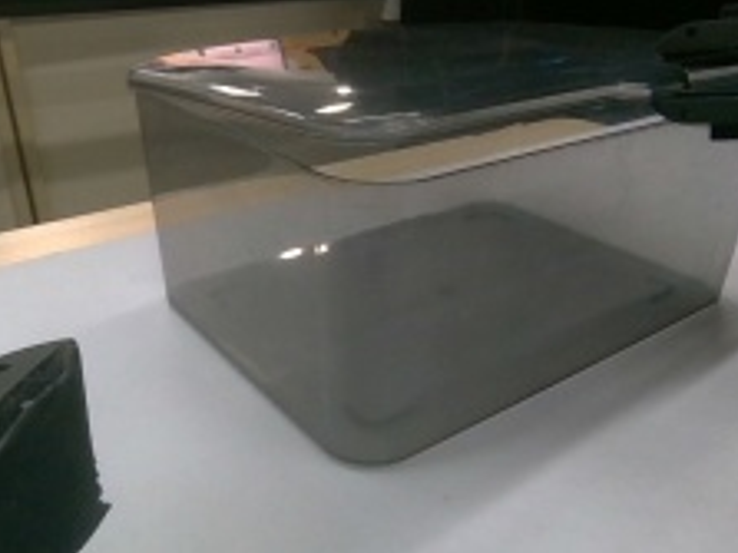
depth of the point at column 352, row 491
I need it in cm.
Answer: 22.3 cm
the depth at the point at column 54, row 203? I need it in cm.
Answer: 147.3 cm
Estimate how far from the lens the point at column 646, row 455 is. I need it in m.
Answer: 0.244 m
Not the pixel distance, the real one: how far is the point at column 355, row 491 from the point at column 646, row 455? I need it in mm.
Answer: 102 mm
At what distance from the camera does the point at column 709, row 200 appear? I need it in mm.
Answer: 293 mm
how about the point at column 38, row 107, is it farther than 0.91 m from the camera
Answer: Yes
